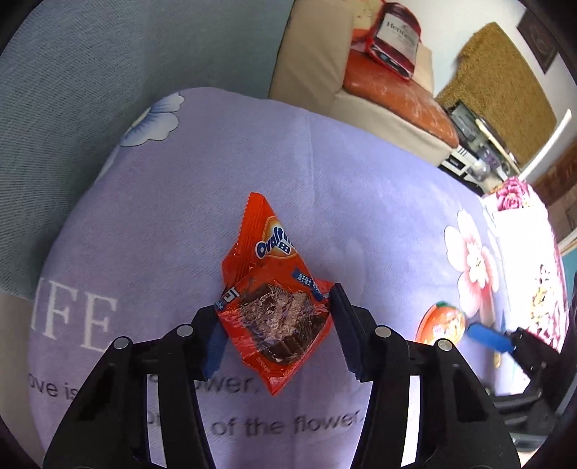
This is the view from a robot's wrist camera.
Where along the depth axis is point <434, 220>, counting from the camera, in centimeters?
21.6 cm
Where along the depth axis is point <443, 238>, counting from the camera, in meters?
0.209 m
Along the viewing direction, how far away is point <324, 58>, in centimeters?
53.9 cm
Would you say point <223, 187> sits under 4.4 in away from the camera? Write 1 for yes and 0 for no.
0
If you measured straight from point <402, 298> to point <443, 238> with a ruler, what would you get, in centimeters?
10.9 cm
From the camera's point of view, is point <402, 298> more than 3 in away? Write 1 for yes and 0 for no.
1
